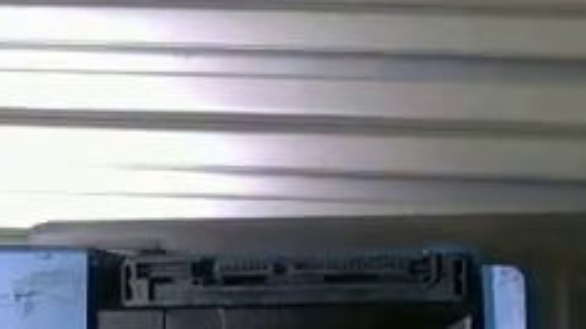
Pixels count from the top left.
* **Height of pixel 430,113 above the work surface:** 0.0 inches
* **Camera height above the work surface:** 12.8 inches
